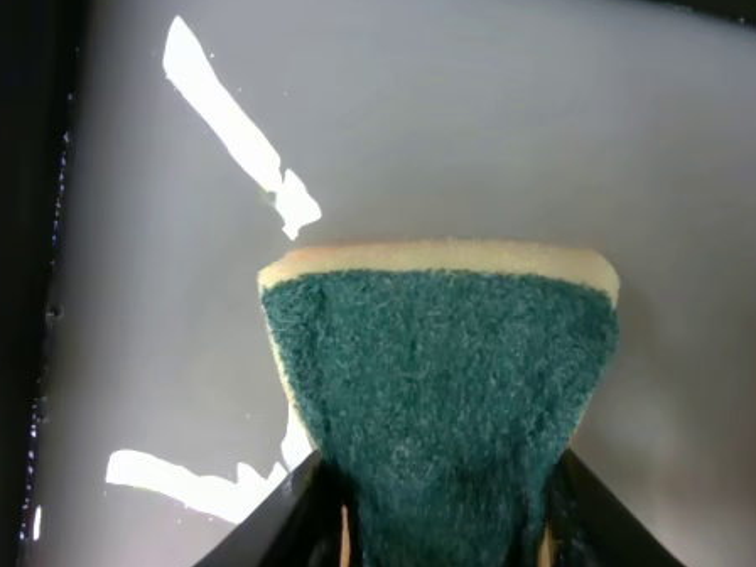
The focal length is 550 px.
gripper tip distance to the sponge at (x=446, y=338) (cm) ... 3.2
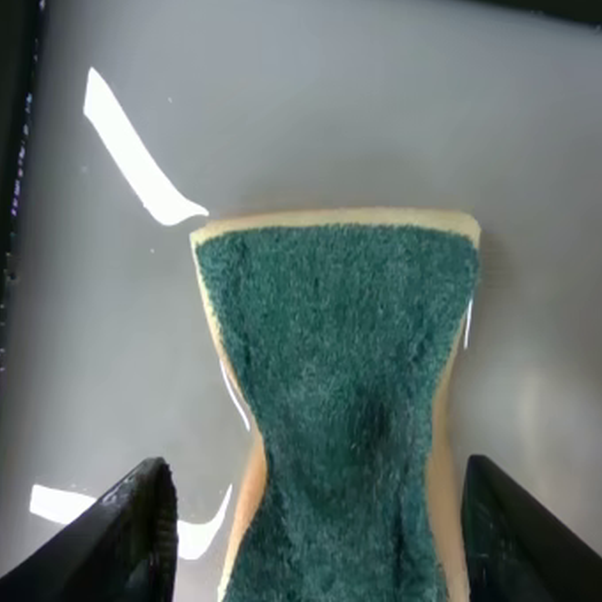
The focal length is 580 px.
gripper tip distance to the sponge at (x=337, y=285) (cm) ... 3.5
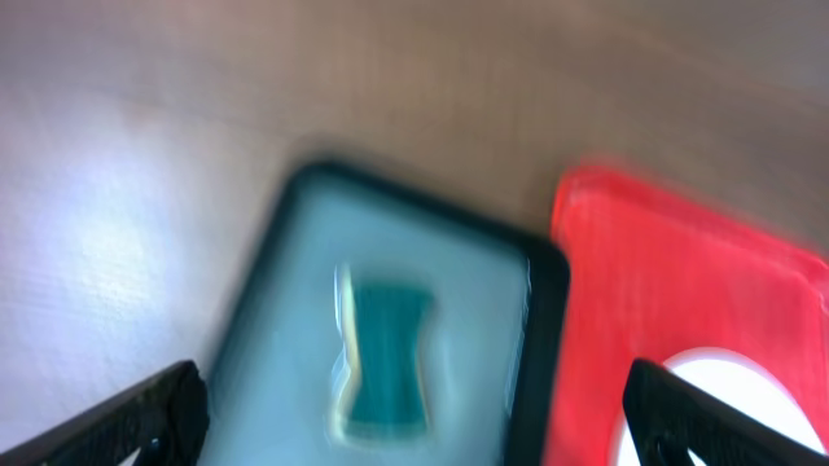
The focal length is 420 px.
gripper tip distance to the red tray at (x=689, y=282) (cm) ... 33.7
